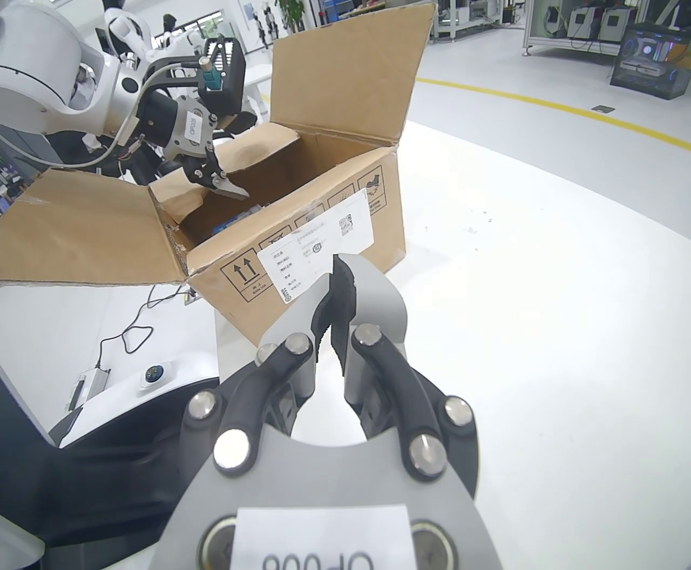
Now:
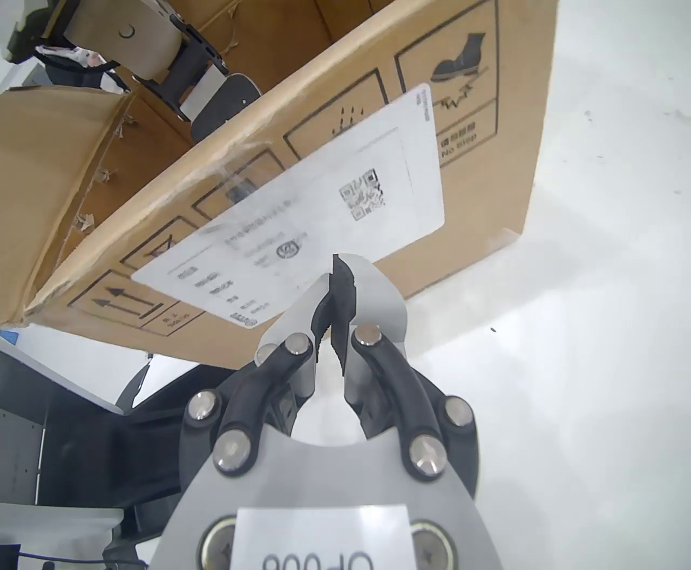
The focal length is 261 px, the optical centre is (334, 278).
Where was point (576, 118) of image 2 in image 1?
[423, 228]
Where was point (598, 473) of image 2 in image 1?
hidden
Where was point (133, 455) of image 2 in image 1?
[61, 486]
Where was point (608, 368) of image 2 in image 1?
[420, 347]
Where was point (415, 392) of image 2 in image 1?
on the gripper
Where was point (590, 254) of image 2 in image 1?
[418, 295]
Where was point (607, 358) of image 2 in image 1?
[420, 342]
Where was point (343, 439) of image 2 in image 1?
hidden
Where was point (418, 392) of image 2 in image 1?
on the gripper
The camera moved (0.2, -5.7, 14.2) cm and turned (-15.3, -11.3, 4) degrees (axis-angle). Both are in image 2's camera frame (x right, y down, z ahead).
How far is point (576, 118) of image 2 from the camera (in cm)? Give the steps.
Same point in image 1: (423, 228)
Lens distortion: too large to triangulate
Estimated depth ~ 19.5 cm
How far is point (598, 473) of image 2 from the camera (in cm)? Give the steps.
Same point in image 1: hidden, so can't triangulate
Estimated depth ~ 11.5 cm
